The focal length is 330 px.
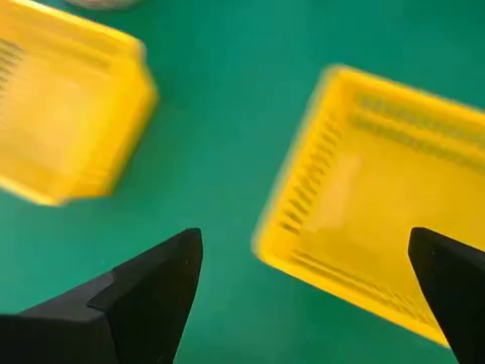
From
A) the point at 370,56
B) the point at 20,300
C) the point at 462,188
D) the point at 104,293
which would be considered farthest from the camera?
the point at 20,300

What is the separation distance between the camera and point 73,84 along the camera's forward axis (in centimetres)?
27.3

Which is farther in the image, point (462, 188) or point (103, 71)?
point (103, 71)

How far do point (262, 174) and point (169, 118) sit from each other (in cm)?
8.5

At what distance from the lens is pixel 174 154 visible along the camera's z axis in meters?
0.249

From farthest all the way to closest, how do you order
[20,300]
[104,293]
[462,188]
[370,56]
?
[20,300], [370,56], [462,188], [104,293]

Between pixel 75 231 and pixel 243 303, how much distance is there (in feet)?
0.445

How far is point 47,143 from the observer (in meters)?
0.268

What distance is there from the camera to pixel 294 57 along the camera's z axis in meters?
0.243

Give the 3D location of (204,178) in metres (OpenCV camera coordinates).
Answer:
(-0.027, -0.003, 0.241)

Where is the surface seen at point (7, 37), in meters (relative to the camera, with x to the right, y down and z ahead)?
(-0.190, -0.118, 0.287)

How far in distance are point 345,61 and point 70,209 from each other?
232 millimetres

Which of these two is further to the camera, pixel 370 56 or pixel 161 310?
pixel 370 56

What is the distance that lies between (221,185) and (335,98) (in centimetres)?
9.9

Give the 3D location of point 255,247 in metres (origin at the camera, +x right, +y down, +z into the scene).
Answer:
(0.010, 0.045, 0.224)

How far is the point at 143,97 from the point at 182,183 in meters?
0.070

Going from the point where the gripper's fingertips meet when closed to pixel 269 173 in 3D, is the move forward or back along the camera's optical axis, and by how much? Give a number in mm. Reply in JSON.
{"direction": "forward", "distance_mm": 123}

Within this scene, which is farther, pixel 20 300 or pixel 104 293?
pixel 20 300

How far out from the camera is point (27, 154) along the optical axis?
268 mm

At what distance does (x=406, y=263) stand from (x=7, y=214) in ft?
0.966

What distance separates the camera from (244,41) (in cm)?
25.4

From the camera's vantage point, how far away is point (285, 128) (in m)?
0.235

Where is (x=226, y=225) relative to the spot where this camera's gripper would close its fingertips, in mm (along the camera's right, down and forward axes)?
(-32, 11, 123)

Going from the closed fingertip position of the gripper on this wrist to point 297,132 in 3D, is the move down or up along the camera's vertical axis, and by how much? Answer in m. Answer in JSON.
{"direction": "up", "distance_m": 0.056}

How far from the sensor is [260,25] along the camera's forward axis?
9.97 inches

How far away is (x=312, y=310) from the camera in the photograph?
0.685 feet

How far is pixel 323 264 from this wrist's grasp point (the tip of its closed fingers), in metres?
0.115
